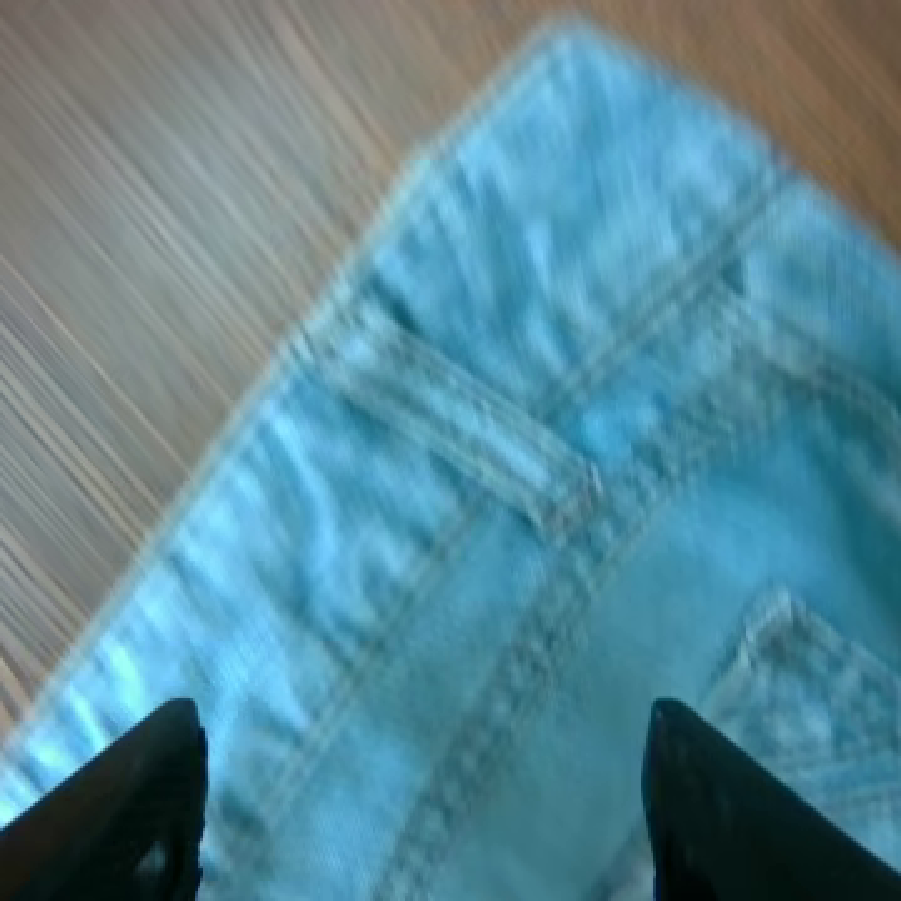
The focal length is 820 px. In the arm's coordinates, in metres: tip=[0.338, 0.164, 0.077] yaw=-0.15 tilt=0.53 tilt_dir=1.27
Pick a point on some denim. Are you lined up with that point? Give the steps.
Denim: at (599, 484)
Going straight down, the gripper lands at: (390, 628)
Offset right in the image ≈ 0.048 m
Offset up in the image ≈ 0.033 m
Image right, in the arm's axes = (cos(yaw), sin(yaw)) = (cos(-0.15), sin(-0.15)) = (0.989, -0.149)
Image up, in the arm's axes = (-sin(yaw), cos(yaw)) = (0.149, 0.989)
Move = offset right × image right + offset up × image up = 0.048 × (0.989, -0.149) + 0.033 × (0.149, 0.989) = (0.052, 0.025) m
Target = tip + move = (0.338, 0.164) + (0.052, 0.025) = (0.390, 0.189) m
Length of the move = √(0.052² + 0.025²) = 0.058 m
Lined up (within 0.02 m)? 0.058 ≥ 0.02, so no
